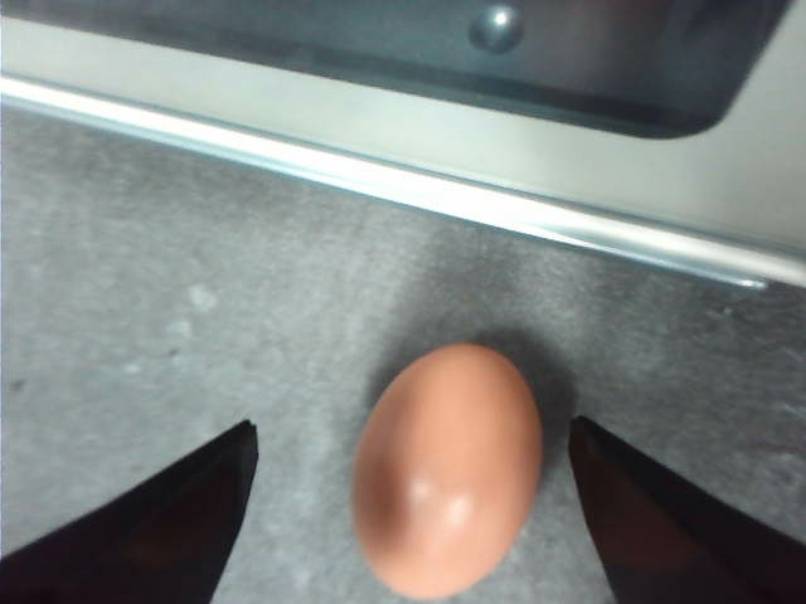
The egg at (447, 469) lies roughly 0.4 in from the fingertips.
